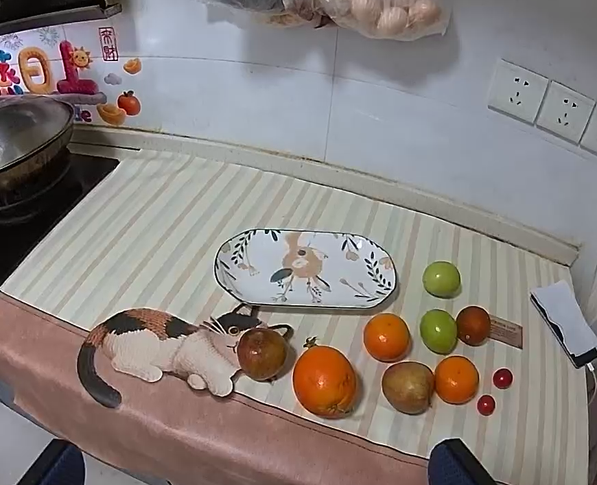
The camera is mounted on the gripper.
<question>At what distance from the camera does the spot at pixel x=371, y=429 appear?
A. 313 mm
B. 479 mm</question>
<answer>B</answer>
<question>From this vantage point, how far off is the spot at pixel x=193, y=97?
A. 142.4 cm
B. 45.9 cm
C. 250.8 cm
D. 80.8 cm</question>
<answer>D</answer>
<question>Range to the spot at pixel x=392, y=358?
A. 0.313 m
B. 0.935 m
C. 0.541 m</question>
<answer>C</answer>
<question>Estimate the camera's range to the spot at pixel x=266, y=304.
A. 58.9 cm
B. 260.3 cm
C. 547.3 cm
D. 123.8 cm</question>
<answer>A</answer>
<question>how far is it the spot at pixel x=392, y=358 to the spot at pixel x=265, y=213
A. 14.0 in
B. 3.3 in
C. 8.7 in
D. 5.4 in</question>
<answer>A</answer>
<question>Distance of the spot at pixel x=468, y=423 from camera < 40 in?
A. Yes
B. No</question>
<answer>A</answer>
